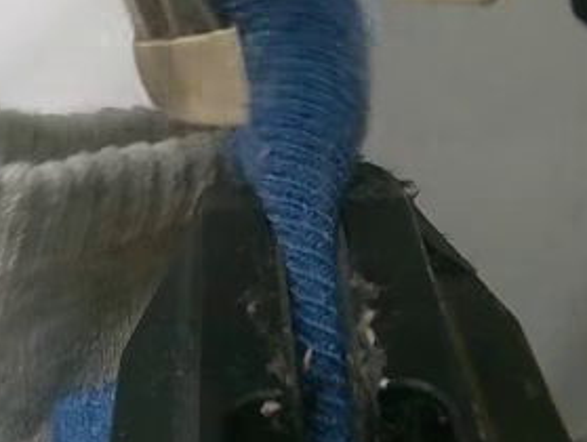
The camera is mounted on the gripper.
camera depth of the blue sock seen at (299, 127) - 3.4 inches
point (70, 400) range from camera - 3.4 inches
point (295, 333) observed depth - 2.8 inches
point (150, 245) depth value - 3.7 inches
sensor-to-point (245, 89) distance - 3.5 inches
point (112, 192) behind point (194, 335) (depth) - 0.8 inches
point (1, 302) z distance from camera - 3.7 inches
